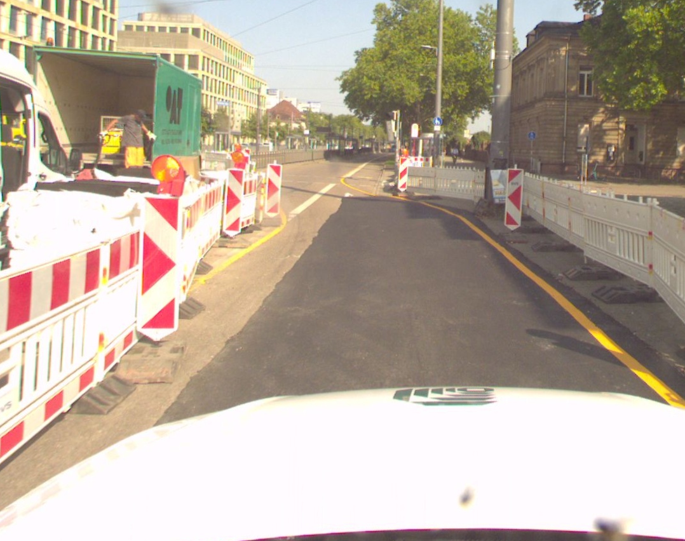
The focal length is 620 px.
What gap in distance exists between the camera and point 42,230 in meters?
4.98

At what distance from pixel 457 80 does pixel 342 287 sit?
53312 millimetres

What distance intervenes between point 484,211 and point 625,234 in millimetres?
8141

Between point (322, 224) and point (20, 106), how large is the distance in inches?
257

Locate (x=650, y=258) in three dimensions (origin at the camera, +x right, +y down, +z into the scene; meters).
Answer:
(3.48, -0.10, 6.59)

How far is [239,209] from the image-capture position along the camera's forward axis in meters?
10.8

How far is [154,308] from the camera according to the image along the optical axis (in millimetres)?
5191

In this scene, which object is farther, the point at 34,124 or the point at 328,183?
the point at 328,183

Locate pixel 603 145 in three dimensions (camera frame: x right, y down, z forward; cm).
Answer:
(1848, -846, 4052)

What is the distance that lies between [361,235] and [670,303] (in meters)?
7.33

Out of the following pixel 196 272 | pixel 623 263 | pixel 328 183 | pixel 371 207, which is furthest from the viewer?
pixel 328 183

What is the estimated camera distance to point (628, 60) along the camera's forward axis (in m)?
32.7

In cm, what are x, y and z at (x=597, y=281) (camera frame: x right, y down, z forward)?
(325, 17, 756)

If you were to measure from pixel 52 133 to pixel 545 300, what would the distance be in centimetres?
698

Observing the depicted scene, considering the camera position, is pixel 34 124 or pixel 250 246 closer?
pixel 34 124

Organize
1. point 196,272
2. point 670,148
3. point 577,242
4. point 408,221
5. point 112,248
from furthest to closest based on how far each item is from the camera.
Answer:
point 670,148 → point 408,221 → point 577,242 → point 196,272 → point 112,248

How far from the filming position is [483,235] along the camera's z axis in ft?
35.3

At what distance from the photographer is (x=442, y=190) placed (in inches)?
778

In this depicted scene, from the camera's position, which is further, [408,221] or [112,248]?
[408,221]

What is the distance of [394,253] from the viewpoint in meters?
9.40

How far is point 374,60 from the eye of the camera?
56208 mm

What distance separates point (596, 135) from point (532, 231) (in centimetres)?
3362

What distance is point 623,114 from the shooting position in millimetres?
39793
